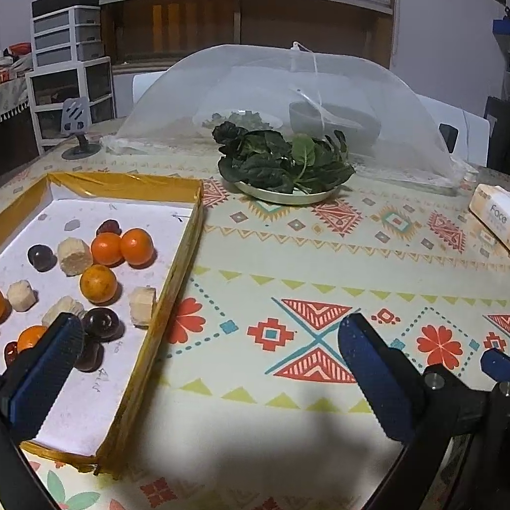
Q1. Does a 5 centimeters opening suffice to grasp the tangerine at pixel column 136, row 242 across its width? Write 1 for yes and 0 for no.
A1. 1

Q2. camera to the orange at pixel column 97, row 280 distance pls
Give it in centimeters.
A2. Roughly 23.6 centimeters.

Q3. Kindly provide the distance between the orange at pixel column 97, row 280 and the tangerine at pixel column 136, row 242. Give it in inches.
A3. Roughly 2.2 inches.

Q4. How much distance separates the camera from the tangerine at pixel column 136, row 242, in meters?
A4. Roughly 0.276 meters.

